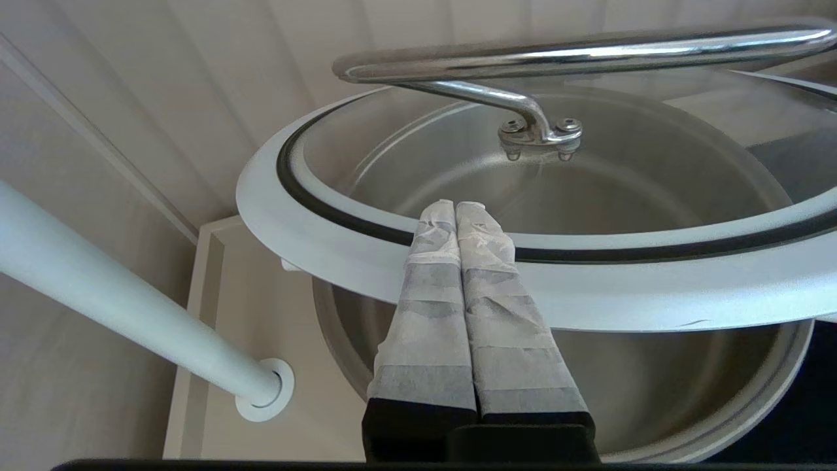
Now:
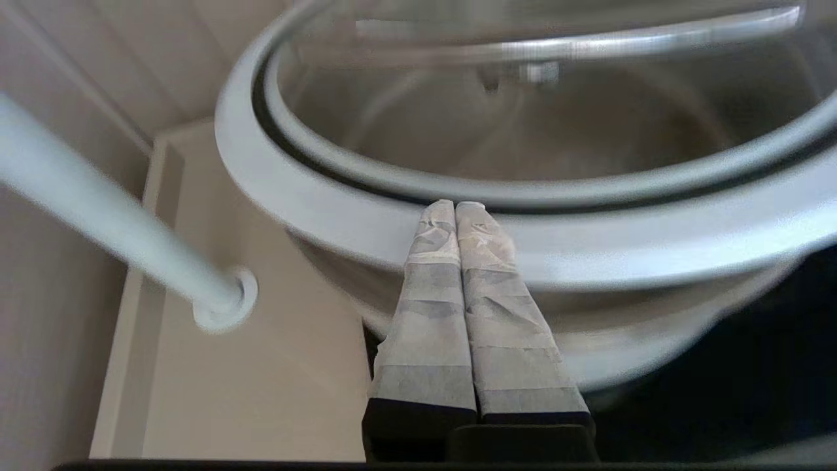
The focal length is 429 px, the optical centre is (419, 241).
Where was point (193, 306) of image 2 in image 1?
[236, 398]
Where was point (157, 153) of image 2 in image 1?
[201, 244]
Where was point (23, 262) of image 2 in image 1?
[91, 362]
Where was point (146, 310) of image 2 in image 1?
[193, 402]
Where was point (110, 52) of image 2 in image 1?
[167, 162]
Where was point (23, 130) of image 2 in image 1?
[124, 289]
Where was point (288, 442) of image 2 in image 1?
out of view
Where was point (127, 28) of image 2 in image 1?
[184, 144]
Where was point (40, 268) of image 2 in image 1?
[103, 366]
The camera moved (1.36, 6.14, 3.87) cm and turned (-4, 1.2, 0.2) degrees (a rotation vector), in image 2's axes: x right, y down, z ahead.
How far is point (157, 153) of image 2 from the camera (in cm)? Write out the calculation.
Match in image 1: (201, 244)
Lens distortion: small
With the camera's turn undone = (201, 244) rotated by (4, -1.2, -0.2) degrees = (189, 215)
Parallax in y = 215 - 153 = 62 px
Pixels from centre = 215 - 241 = -26 px
Depth = (focal length * move down - pixels from centre * move ahead) / parallax = (429 * 6.14 - (-26) * 3.87) / 62 = (2634.06 - (-100.62)) / 62 = 2734.68 / 62 = 44.1 cm
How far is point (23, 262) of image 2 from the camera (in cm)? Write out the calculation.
Match in image 1: (91, 362)
Lens distortion: small
With the camera's turn undone = (91, 362) rotated by (4, -1.2, -0.2) degrees = (83, 333)
Parallax in y = 333 - 262 = 71 px
Pixels from centre = 333 - 241 = 92 px
Depth = (focal length * move down - pixels from centre * move ahead) / parallax = (429 * 6.14 - 92 * 3.87) / 71 = (2634.06 - 356.04) / 71 = 2278.02 / 71 = 32.1 cm
